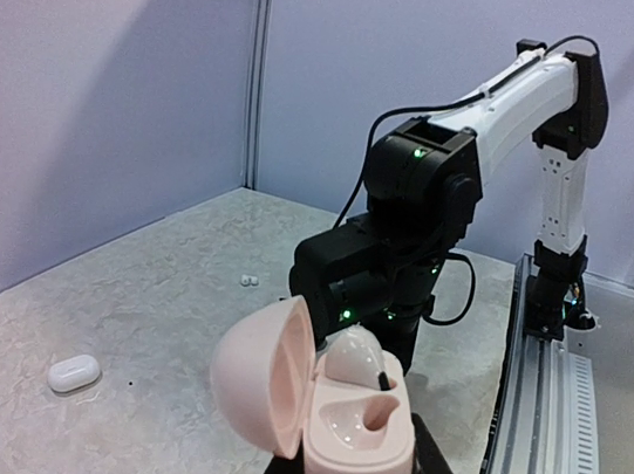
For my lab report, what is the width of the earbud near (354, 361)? I'd estimate 0.012 m.
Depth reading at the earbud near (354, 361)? 0.083 m, roughly.
